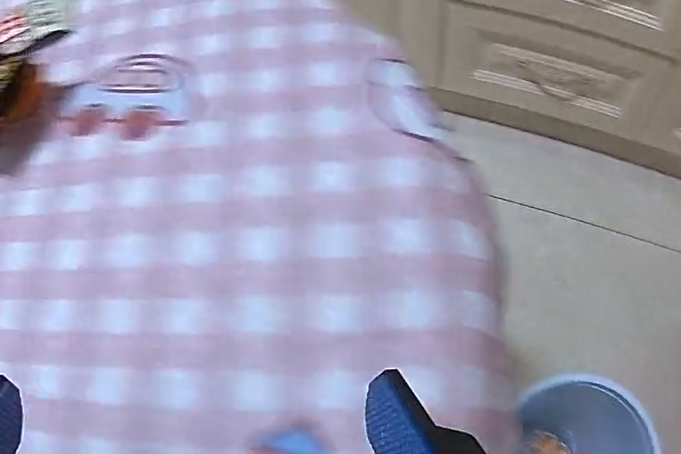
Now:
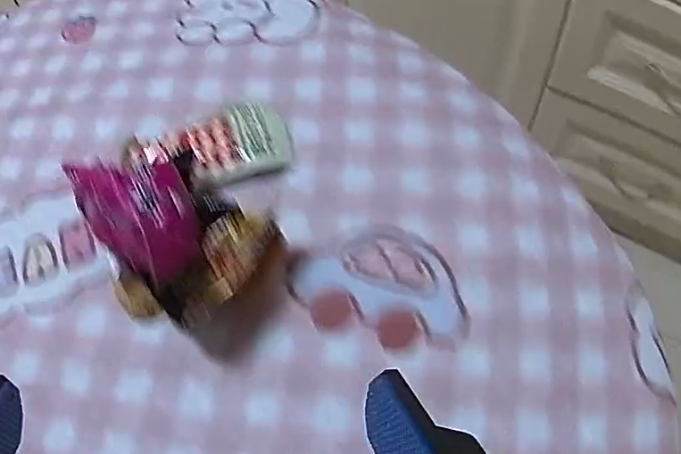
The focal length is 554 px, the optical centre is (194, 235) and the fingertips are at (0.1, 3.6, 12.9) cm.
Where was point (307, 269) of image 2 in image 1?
[71, 97]
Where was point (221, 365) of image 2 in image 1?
[6, 177]
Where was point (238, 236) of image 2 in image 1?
[4, 69]
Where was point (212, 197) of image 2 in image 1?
out of view
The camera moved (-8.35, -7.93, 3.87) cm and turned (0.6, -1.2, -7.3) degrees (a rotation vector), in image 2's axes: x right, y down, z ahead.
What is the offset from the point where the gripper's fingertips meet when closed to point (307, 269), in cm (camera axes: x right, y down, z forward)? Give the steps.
Same point in image 1: (71, 97)
Lens distortion: small
Corrected for the turn = (71, 97) rotated by (-0.6, 1.2, 7.3) degrees = (101, 90)
Shift in x = 101 − 307 = -206 px
Pixels from centre = 101 − 194 = -93 px
Depth = (focal length × move right − pixels from centre × move ahead) / shift = (554 × (-8.35) − (-93) × 3.87) / (-206) = (-4625.9 − (-359.91)) / (-206) = -4265.99 / (-206) = 20.7 cm
Right of the camera = (x − centre x) × depth / focal length = (307 − 194) × 20.7 / 554 = 4.2 cm
Down from the camera = (y − centre y) × depth / focal length = (269 − 235) × 20.7 / 554 = 1.3 cm
Offset = (right, down, depth) − fingertips = (4.2, 1.3, 20.7) − (0.1, 3.6, 12.9) = (4.1, -2.3, 7.8) cm
Between the fingers? no
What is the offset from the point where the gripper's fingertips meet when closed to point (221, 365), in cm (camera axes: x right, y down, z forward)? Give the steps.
Same point in image 1: (6, 177)
Lens distortion: small
Corrected for the turn = (6, 177) rotated by (-0.6, 1.2, 7.3) degrees = (27, 161)
Shift in y = 161 − 365 = -204 px
Pixels from centre = 161 − 235 = -74 px
Depth = (focal length × move down − pixels from centre × move ahead) / shift = (554 × (-7.93) − (-74) × 3.87) / (-204) = (-4393.22 − (-286.38)) / (-204) = -4106.84 / (-204) = 20.1 cm
Right of the camera = (x − centre x) × depth / focal length = (221 − 194) × 20.1 / 554 = 1.0 cm
Down from the camera = (y − centre y) × depth / focal length = (365 − 235) × 20.1 / 554 = 4.7 cm
Offset = (right, down, depth) − fingertips = (1.0, 4.7, 20.1) − (0.1, 3.6, 12.9) = (0.9, 1.1, 7.2) cm
Between the fingers? no
